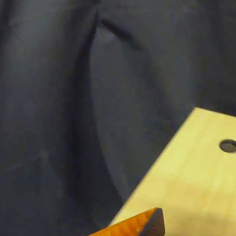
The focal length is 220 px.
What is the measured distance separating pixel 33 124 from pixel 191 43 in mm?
505

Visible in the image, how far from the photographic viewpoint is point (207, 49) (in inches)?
21.35

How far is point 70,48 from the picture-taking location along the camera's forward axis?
0.576 metres

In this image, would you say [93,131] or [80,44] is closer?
[80,44]

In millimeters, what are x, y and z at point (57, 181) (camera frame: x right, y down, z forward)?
(-214, 219, 667)

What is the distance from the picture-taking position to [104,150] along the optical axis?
30.79 inches

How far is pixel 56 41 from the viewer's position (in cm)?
53.9

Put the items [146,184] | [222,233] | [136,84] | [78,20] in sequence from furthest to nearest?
[136,84] → [78,20] → [146,184] → [222,233]

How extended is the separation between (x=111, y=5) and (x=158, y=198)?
570 mm

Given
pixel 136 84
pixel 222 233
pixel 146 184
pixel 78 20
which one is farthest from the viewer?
pixel 136 84

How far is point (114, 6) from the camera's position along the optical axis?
553mm

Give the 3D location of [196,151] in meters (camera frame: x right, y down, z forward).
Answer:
(0.190, 0.096, 0.502)

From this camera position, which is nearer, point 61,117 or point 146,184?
point 146,184

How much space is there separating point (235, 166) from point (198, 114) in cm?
25.5

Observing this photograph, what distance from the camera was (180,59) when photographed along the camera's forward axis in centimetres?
58.7

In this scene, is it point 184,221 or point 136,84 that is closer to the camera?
point 184,221

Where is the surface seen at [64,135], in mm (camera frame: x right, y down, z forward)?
(-168, 57, 651)

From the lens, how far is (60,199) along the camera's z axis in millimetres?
686

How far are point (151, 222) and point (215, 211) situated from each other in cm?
29.1

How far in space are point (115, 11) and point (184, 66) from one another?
27.7 centimetres

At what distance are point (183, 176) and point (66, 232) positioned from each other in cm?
58.8

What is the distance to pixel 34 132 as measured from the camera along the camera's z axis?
581mm

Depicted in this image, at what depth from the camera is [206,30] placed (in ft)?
1.686
